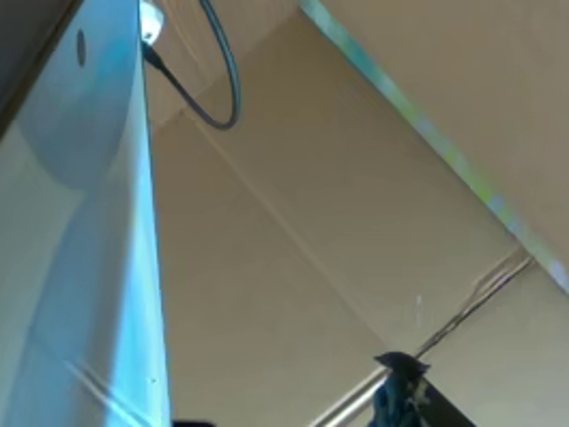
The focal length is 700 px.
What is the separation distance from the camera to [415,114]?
0.94 meters

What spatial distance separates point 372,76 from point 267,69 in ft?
0.46

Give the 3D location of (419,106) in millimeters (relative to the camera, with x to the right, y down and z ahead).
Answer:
(167, -136, 899)

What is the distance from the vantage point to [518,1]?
51.0 centimetres

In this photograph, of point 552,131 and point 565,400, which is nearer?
point 552,131

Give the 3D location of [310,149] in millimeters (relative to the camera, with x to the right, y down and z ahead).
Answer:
(32, -87, 945)

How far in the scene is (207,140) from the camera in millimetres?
948

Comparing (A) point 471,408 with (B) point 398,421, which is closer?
(B) point 398,421

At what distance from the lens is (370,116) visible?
0.95m

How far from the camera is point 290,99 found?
37.34 inches

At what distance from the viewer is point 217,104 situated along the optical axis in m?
0.95

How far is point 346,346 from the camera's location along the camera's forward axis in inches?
36.65

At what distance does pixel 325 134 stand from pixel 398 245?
0.571 feet

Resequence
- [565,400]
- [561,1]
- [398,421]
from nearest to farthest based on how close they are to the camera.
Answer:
[398,421], [561,1], [565,400]

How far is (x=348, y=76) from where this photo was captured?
3.116 ft

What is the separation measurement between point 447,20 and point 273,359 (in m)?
0.50

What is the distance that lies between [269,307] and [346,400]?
15.1cm

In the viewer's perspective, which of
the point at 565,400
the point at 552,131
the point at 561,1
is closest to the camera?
the point at 561,1

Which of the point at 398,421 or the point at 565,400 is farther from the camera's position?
the point at 565,400

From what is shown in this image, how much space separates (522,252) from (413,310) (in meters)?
0.16

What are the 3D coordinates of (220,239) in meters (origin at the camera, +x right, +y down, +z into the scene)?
(-0.089, 0.034, 0.941)

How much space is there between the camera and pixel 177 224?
94.4 centimetres

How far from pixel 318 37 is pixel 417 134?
18.5 cm
